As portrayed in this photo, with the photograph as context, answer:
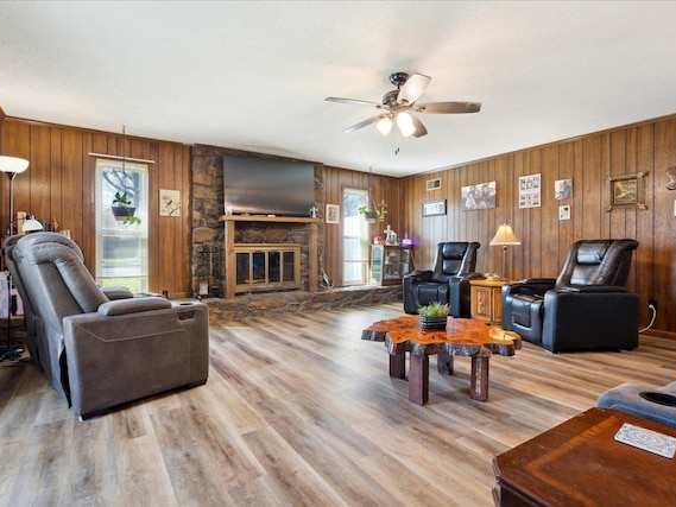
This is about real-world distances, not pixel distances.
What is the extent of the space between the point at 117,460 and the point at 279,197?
433cm

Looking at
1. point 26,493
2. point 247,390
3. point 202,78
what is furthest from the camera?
point 202,78

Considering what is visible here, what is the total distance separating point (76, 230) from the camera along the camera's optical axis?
449 centimetres

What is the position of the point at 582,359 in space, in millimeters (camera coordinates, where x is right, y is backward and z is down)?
(2230, -3308, 963)

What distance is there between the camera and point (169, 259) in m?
5.06

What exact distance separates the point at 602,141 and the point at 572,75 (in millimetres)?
1968

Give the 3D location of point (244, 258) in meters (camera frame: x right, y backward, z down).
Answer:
(-1.38, -5.42, 0.07)

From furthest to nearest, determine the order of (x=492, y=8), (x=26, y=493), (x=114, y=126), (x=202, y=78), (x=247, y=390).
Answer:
(x=114, y=126)
(x=202, y=78)
(x=247, y=390)
(x=492, y=8)
(x=26, y=493)

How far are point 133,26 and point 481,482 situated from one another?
127 inches

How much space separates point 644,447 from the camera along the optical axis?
3.04 feet

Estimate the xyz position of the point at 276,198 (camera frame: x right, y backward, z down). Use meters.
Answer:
(-0.95, -5.64, -0.84)

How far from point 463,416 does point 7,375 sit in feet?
11.2

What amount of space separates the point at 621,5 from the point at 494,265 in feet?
13.5

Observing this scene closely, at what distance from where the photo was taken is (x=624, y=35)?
2408 mm

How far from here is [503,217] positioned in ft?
18.4

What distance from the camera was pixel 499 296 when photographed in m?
4.66

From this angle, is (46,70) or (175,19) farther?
(46,70)

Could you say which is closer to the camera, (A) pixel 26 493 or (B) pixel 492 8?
(A) pixel 26 493

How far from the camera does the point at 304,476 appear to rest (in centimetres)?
163

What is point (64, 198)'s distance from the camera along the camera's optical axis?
4418mm

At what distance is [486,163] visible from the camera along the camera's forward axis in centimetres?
581

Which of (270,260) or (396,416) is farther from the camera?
(270,260)

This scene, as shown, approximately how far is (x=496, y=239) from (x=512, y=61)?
260 cm
